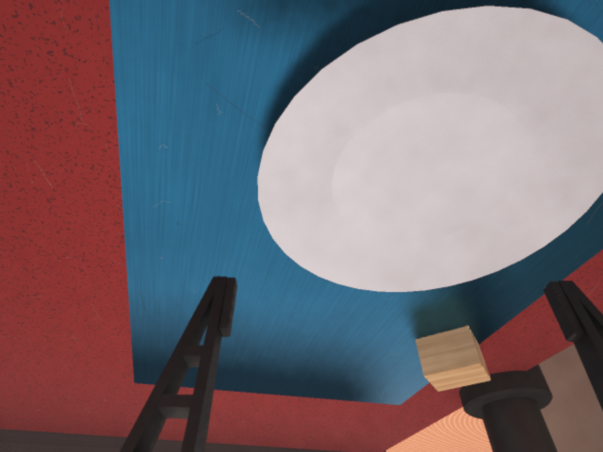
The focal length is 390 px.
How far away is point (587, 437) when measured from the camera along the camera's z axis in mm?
594

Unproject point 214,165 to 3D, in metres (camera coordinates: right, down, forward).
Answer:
(-0.045, -0.031, 0.202)

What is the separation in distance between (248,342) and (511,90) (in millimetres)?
274

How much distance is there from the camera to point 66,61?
16.2cm

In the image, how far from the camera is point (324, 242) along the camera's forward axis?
0.232m

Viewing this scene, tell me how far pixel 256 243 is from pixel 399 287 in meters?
0.098

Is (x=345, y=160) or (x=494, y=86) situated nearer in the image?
(x=494, y=86)

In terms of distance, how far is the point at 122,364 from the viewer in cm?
37.3

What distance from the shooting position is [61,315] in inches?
12.07

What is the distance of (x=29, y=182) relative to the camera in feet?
0.684

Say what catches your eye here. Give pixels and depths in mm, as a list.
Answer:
- plate [438,150]: 193 mm
- block [452,359]: 319 mm

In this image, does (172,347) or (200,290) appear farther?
(172,347)

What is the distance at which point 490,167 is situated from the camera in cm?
20.2

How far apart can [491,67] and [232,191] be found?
13.5 cm

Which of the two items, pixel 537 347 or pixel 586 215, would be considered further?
pixel 537 347

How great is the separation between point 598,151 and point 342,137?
120mm

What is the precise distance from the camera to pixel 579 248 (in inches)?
10.15

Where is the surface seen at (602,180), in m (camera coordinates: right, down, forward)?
(0.149, -0.023, 0.195)
